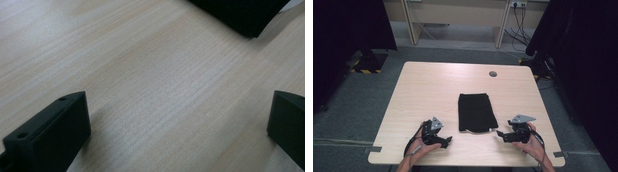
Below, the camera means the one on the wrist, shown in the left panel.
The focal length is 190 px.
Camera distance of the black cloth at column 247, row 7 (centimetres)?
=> It's about 11.9 cm away.
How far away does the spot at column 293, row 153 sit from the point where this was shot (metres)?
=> Depth: 0.071 m.
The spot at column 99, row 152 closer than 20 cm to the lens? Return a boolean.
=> true
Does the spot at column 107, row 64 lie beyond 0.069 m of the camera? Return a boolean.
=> true
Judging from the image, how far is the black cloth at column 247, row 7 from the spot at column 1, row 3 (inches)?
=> approx 7.3 in
